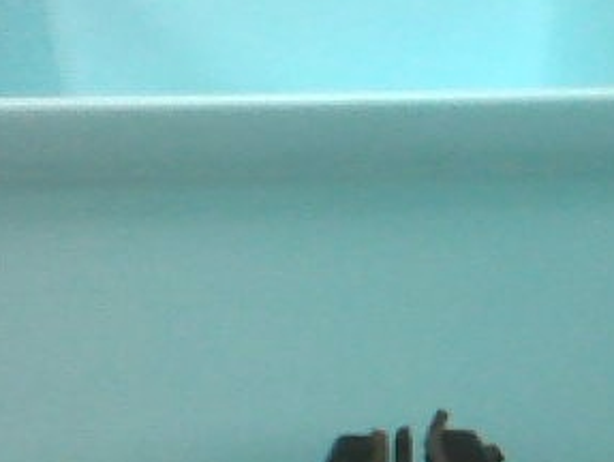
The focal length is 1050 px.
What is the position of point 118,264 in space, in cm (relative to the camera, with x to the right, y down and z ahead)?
(-3.3, 0.6, 18.8)

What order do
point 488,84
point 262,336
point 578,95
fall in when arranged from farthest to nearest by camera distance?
point 488,84
point 262,336
point 578,95

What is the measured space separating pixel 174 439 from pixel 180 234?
0.046 m

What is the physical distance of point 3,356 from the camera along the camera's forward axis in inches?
7.84

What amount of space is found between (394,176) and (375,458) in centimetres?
7.2

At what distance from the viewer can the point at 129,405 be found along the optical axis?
20.3cm

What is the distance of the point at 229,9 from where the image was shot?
0.480 metres

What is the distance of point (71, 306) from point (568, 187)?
0.090 m

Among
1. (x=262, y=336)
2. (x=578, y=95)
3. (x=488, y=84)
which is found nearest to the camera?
(x=578, y=95)

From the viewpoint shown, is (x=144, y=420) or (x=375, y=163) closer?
(x=375, y=163)

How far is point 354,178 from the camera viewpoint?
0.580 feet

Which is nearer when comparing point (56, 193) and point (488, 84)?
point (56, 193)

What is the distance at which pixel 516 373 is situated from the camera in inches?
7.65

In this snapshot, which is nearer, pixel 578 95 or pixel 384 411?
pixel 578 95

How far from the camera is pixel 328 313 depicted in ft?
0.625

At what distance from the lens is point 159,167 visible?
17.8cm

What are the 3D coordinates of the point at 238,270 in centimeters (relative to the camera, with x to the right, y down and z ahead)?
(-1.2, 0.7, 18.7)

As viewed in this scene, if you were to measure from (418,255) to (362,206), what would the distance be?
1.4 cm

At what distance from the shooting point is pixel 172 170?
0.178 meters

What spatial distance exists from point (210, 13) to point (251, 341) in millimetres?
313

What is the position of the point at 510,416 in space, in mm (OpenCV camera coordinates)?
(39, 36, 199)

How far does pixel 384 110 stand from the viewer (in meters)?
0.170

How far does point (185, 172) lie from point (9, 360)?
0.052 meters
